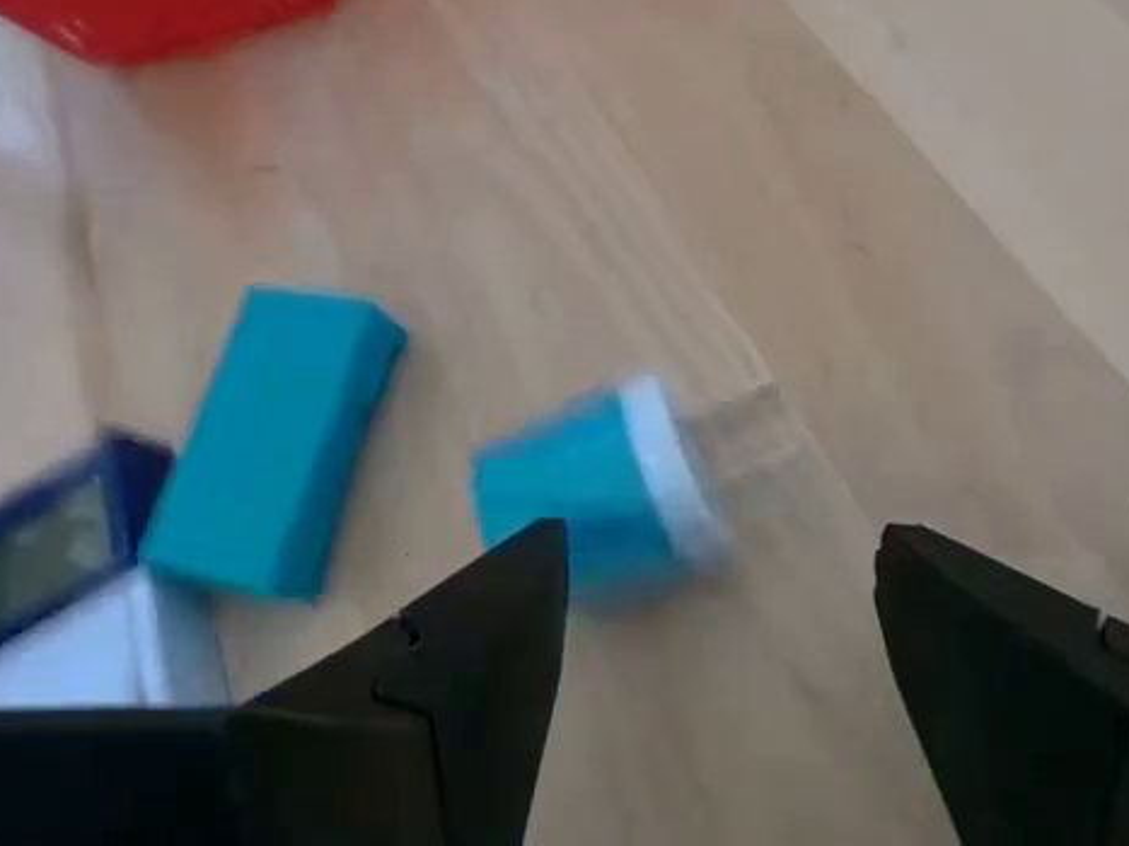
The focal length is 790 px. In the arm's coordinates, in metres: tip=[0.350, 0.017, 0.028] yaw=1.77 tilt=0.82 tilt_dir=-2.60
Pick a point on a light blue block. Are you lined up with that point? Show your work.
Light blue block: pixel (274, 436)
Going straight down, the gripper lands at: (765, 589)
Offset right in the image ≈ -0.094 m
Offset up in the image ≈ 0.033 m
Image right, in the arm's axes = (cos(yaw), sin(yaw)) = (cos(1.77), sin(1.77)) = (-0.198, 0.980)
Image up, in the arm's axes = (-sin(yaw), cos(yaw)) = (-0.980, -0.198)
Move = offset right × image right + offset up × image up = -0.094 × (-0.198, 0.980) + 0.033 × (-0.980, -0.198) = (-0.014, -0.099) m
New position = tip + move = (0.350, 0.017) + (-0.014, -0.099) = (0.336, -0.082) m
Length of the move = √((-0.014)² + (-0.099)²) = 0.100 m
Lined up (within 0.02 m)? 0.100 ≥ 0.02, so no
